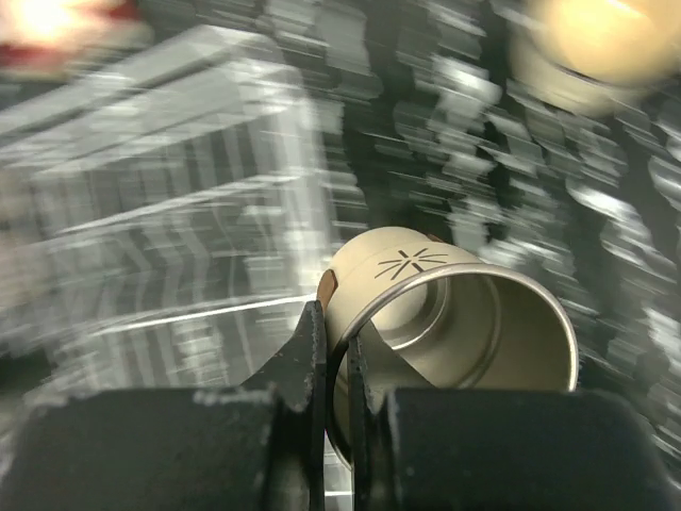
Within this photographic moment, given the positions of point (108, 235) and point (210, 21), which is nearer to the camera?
point (210, 21)

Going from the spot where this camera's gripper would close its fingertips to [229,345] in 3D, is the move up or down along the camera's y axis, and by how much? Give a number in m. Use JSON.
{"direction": "down", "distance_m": 0.066}

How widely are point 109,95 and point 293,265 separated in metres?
0.26

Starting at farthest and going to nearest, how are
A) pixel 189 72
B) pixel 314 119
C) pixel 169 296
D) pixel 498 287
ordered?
pixel 169 296 > pixel 189 72 > pixel 314 119 > pixel 498 287

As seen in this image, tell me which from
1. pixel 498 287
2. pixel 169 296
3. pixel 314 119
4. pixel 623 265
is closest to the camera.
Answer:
pixel 498 287

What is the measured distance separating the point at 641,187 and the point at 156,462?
0.36 m

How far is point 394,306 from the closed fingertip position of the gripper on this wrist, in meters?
0.05

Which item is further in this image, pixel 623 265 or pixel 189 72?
pixel 189 72

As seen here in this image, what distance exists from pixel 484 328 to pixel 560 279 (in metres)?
0.20

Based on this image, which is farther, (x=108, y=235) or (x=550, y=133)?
(x=108, y=235)

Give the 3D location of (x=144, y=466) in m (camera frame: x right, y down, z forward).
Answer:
(-0.015, 0.015, 0.030)

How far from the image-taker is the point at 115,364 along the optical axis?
0.46 meters

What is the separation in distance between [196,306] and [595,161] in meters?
0.38

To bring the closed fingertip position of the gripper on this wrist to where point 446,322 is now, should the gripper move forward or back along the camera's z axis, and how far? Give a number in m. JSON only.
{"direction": "forward", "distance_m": 0.037}

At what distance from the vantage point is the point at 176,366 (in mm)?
437

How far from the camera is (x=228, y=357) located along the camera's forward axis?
418 mm

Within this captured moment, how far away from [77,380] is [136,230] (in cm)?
20.1

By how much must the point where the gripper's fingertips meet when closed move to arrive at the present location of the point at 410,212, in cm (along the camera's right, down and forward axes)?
(5.7, -5.9, 20.2)

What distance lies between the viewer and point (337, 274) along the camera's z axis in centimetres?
15.5

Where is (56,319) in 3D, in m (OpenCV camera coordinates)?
(-0.332, 0.069, 0.475)

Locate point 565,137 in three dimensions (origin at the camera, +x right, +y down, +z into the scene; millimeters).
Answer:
(167, -92, 312)

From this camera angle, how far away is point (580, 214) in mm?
316

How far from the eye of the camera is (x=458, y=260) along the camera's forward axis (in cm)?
11.8

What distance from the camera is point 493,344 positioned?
16.2 centimetres

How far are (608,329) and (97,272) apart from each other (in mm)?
493

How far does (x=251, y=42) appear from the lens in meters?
0.37

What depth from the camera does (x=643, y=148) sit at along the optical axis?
29.9 cm
